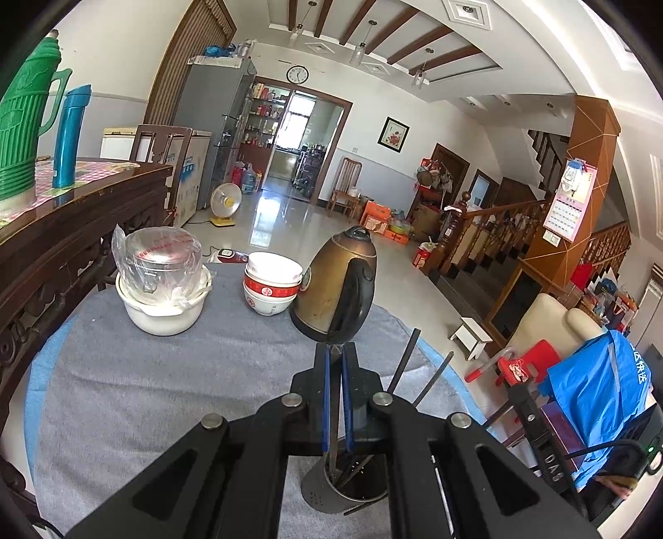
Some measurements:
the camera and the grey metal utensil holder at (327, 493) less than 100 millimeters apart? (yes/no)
no
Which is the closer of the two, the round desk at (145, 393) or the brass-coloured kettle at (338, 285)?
the round desk
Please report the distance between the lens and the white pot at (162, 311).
313 millimeters
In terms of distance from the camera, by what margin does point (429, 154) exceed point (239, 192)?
1967 millimeters
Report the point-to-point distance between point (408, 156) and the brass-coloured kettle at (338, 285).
4706 millimeters
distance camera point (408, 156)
4218 millimeters
